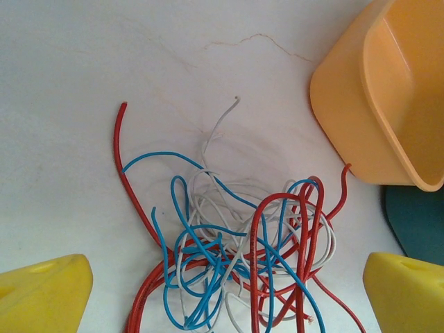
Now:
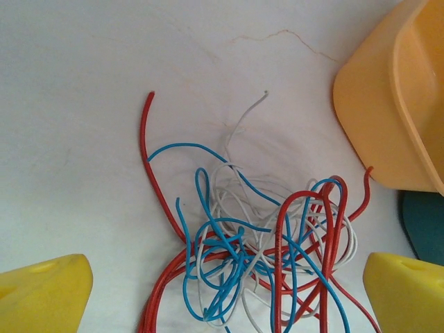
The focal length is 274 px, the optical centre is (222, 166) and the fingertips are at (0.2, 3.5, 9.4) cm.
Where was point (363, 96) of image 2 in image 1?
[337, 95]
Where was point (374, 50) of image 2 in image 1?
[346, 50]
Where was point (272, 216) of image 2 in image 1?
[252, 220]
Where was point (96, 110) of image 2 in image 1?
[66, 124]
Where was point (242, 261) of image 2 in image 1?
[219, 267]
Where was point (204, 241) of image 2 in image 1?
[183, 250]
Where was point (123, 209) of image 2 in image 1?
[101, 221]
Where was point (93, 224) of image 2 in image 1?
[69, 239]
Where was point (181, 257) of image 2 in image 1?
[161, 266]
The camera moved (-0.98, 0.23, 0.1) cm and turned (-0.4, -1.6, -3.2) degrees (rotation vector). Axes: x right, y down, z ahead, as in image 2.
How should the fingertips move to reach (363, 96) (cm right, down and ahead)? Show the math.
Same point in image 1: (337, 95)
Lens distortion: small
Corrected for the turn = (337, 95) rotated by (0.4, 1.6, 3.2) degrees = (350, 99)
Disparity in x = 350 - 363 = -13 px
Pixels from centre = 350 - 222 = 128 px
Depth = (focal length * move right - pixels from centre * move ahead) / disparity = (274 * (-0.98) - 128 * 0.1) / (-13) = (-268.52 - 12.8) / (-13) = -281.32 / (-13) = 21.6 cm
Right of the camera = (x - centre x) * depth / focal length = (363 - 222) * 21.6 / 274 = 11.1 cm
Down from the camera = (y - centre y) * depth / focal length = (96 - 166) * 21.6 / 274 = -5.5 cm
Offset = (right, down, depth) - fingertips = (11.1, -5.5, 21.6) - (0.2, 3.5, 9.4) = (10.9, -9.0, 12.2) cm
Between the fingers? no
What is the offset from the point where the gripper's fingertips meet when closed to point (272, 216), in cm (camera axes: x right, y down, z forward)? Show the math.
Same point in image 1: (252, 220)
Lens distortion: small
Corrected for the turn = (252, 220) rotated by (0.4, 1.6, 3.2) degrees = (257, 220)
Disparity in x = 257 - 272 = -15 px
Pixels from centre = 257 - 222 = 35 px
Depth = (focal length * move right - pixels from centre * move ahead) / disparity = (274 * (-0.98) - 35 * 0.1) / (-15) = (-268.52 - 3.5) / (-15) = -272.02 / (-15) = 18.1 cm
Right of the camera = (x - centre x) * depth / focal length = (272 - 222) * 18.1 / 274 = 3.3 cm
Down from the camera = (y - centre y) * depth / focal length = (216 - 166) * 18.1 / 274 = 3.3 cm
Offset = (right, down, depth) - fingertips = (3.3, 3.3, 18.1) - (0.2, 3.5, 9.4) = (3.1, -0.2, 8.7) cm
Between the fingers? no
